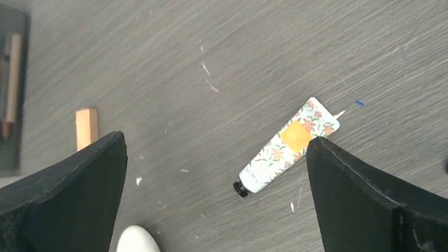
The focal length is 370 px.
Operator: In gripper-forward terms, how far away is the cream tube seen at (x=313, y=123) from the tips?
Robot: 4.7 in.
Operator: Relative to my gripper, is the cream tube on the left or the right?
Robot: Right.
